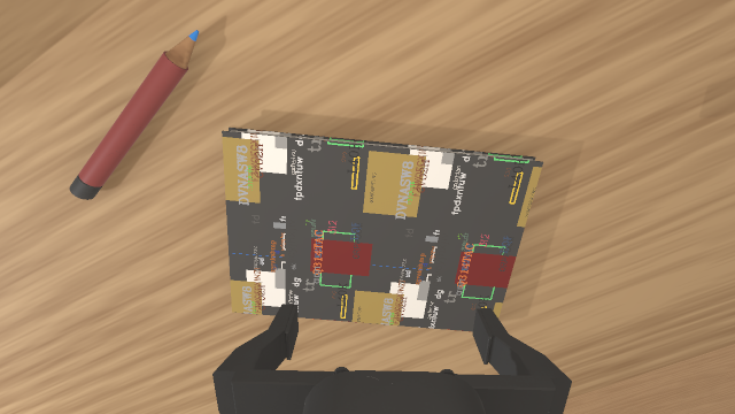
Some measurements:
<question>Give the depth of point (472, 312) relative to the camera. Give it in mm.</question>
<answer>268 mm</answer>
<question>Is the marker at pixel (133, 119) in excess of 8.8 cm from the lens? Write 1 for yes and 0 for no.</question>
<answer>1</answer>
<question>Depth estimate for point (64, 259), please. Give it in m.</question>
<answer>0.268 m</answer>
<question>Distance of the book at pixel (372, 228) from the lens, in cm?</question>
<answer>24.3 cm</answer>
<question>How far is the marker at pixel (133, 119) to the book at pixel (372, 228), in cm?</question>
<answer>15.8 cm</answer>
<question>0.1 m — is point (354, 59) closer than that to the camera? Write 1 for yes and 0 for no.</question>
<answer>0</answer>
